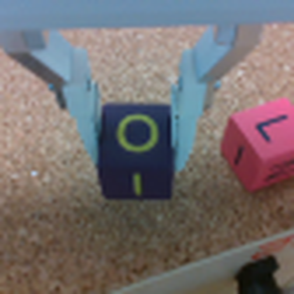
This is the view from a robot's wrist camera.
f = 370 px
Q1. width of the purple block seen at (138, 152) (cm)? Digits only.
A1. 3.3

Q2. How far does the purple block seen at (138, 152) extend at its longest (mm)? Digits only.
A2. 49

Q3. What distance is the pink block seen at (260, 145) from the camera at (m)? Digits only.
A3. 0.191

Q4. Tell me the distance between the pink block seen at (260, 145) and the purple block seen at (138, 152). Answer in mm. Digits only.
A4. 65

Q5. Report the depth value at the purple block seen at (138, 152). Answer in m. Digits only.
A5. 0.175

